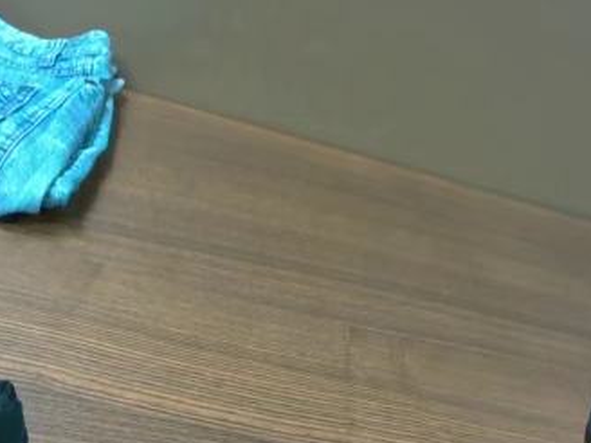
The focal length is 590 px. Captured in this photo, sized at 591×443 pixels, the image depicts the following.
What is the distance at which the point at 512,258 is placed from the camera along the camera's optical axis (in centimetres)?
53.0

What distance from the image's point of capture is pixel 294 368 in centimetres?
34.3

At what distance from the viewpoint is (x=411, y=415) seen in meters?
0.339

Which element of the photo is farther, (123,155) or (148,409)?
(123,155)

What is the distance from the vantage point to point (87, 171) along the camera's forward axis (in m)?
0.417

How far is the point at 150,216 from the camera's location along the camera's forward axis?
427 millimetres

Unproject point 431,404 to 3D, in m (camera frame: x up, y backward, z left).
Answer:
(-0.109, -0.350, -0.081)

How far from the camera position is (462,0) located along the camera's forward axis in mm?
530

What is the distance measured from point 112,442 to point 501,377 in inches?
9.86

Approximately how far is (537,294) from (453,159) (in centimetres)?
18.8

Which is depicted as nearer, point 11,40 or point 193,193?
point 193,193

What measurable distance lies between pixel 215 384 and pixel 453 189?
1.266 feet

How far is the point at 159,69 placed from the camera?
1.909ft

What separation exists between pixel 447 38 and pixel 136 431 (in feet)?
1.456

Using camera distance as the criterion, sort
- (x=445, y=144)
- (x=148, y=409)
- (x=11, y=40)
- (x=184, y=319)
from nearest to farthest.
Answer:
(x=148, y=409) < (x=184, y=319) < (x=11, y=40) < (x=445, y=144)

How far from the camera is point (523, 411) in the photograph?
1.202 ft

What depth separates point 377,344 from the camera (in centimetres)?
38.1

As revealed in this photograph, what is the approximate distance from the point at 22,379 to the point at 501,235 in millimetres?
436

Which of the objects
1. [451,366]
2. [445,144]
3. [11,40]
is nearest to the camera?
[451,366]

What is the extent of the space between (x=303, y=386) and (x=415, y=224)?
23.9cm

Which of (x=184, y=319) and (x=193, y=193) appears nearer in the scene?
(x=184, y=319)

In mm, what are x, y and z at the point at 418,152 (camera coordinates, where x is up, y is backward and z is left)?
(74, -620, -132)

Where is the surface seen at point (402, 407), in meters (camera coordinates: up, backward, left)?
(-0.108, -0.341, -0.062)
